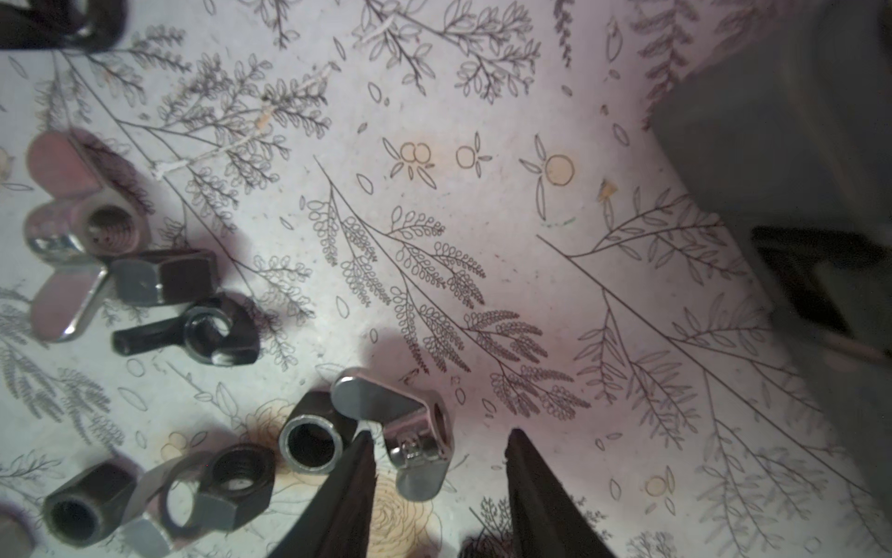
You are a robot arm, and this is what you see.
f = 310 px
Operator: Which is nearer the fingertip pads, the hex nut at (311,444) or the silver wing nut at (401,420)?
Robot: The silver wing nut.
